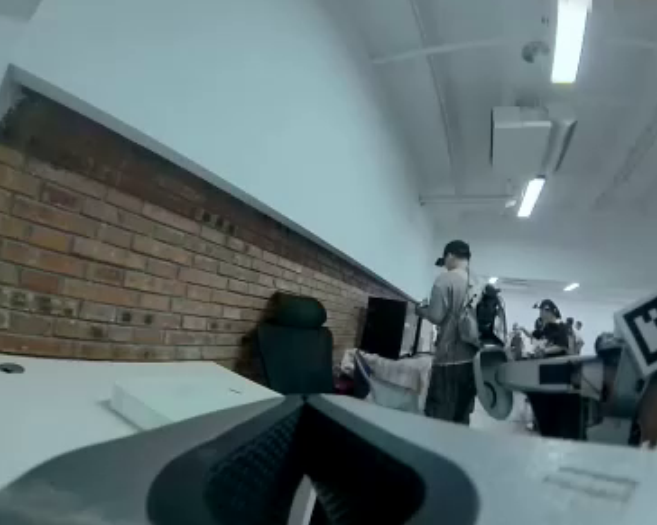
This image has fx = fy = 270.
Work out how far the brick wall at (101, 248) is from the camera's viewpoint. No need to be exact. 0.6 m
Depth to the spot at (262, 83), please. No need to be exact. 1.0 m
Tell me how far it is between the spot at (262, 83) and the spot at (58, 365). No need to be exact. 1.2 m
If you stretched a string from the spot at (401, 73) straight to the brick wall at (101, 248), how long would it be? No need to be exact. 2.5 m
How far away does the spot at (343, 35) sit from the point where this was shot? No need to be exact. 1.5 m
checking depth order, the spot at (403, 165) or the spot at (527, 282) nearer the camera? the spot at (403, 165)
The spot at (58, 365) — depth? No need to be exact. 0.5 m
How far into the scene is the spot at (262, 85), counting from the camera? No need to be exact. 1.0 m
